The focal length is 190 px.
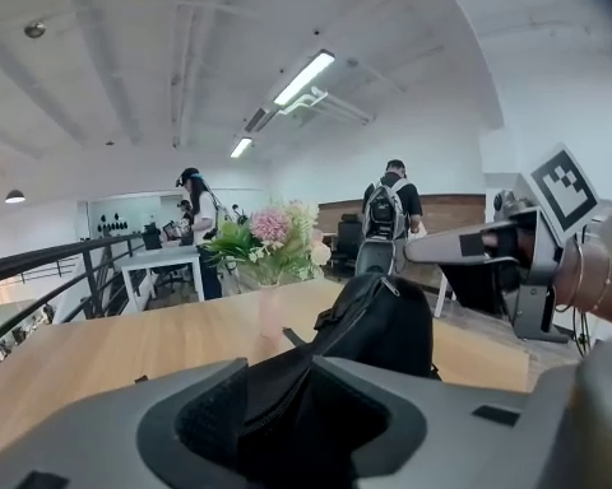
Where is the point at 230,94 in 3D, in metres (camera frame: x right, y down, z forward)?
(-1.304, -2.841, 2.974)

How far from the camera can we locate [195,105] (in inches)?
121.62

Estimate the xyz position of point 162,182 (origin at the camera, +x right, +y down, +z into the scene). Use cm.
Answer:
(-409.2, -192.8, 461.8)

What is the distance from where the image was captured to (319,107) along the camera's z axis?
2.697 m

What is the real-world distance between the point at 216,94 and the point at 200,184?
2.575 meters

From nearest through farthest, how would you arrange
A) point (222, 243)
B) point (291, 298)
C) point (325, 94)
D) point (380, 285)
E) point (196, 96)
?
point (380, 285) → point (222, 243) → point (291, 298) → point (325, 94) → point (196, 96)

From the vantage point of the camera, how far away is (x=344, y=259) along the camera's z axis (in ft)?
11.626

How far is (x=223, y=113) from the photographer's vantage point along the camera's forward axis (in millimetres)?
3584

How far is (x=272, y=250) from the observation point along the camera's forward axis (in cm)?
31.3

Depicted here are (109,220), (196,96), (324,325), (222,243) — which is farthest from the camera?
(109,220)

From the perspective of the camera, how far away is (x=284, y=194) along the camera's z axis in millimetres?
5470

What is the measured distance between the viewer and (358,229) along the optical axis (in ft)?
11.052

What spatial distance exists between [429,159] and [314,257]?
301.7cm

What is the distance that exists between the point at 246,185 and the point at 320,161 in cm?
276.3

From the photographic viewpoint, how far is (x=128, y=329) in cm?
37.3

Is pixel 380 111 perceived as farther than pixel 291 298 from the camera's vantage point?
Yes

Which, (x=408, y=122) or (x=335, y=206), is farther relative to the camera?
(x=335, y=206)

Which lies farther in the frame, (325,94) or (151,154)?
(151,154)

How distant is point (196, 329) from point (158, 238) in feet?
10.639

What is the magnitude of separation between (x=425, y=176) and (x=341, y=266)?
6.746 ft

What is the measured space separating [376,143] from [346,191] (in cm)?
104.4

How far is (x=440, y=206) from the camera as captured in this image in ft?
8.042

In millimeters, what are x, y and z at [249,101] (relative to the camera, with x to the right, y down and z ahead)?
(-1014, -2842, 3248)
